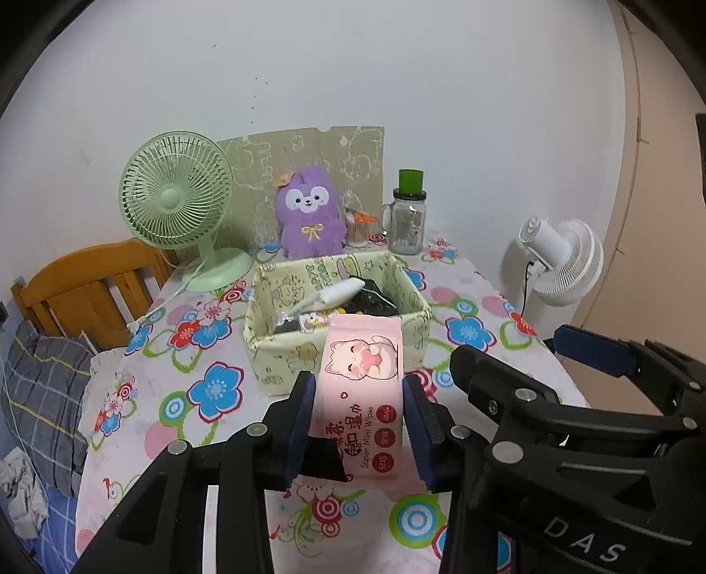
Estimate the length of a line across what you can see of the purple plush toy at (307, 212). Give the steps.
Real span ≈ 13.2 cm
Edge pixels: (277, 217), (338, 207)
Span in pixels = √((338 - 277)² + (217 - 207)²) = 62 px
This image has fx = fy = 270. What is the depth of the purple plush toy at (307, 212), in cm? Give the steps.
Depth = focal length · real span / span in pixels = 270 · 13.2 / 62 = 57.5 cm
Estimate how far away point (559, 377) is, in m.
0.309
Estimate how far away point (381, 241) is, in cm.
65.6
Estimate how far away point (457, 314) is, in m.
0.428
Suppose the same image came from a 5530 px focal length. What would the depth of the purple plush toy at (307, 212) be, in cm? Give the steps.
Depth = focal length · real span / span in pixels = 5530 · 13.2 / 62 = 1177.4 cm
